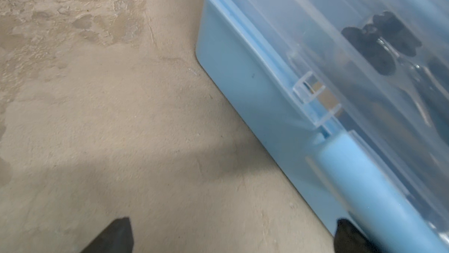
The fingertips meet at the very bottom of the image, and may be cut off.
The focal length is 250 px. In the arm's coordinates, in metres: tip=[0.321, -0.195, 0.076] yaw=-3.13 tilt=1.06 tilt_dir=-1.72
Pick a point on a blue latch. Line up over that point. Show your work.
Blue latch: at (367, 184)
Going straight down, the gripper lands at: (200, 246)
Gap right in the picture ≈ 0.027 m
Gap up in the picture ≈ 0.009 m
Picture right, in the arm's axes = (cos(yaw), sin(yaw)) = (cos(-3.13), sin(-3.13)) = (-1.000, -0.012)
Picture up, in the arm's axes = (-sin(yaw), cos(yaw)) = (0.012, -1.000)
Move = gap right × picture right + gap up × picture up = 0.027 × (-1.000, -0.012) + 0.009 × (0.012, -1.000) = (-0.027, -0.009) m
Goal = tip + move = (0.321, -0.195) + (-0.027, -0.009) = (0.294, -0.204) m
Length of the move = √((-0.027)² + (-0.009)²) = 0.028 m
Lined up to begin with (within 0.02 m)? 0.028 ≥ 0.02, so no
